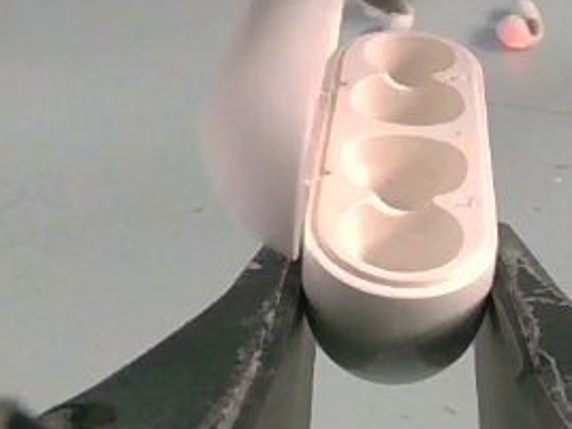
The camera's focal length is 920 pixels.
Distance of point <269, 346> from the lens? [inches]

about 3.8in

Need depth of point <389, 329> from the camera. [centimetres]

about 11.0cm

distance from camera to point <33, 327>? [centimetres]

about 40.6cm

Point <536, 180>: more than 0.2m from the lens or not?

yes

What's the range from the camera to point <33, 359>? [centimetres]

about 40.0cm

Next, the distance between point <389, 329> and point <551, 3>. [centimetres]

about 39.7cm

